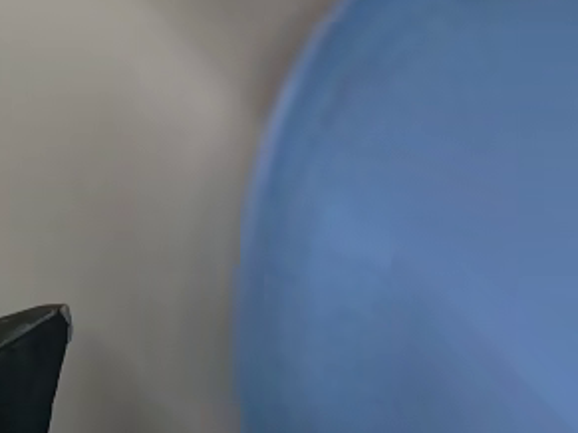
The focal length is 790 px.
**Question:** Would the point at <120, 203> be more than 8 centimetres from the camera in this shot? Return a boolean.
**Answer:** True

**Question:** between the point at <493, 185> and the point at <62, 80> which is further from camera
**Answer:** The point at <493, 185>.

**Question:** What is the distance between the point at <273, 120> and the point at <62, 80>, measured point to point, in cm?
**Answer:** 3.7 centimetres.

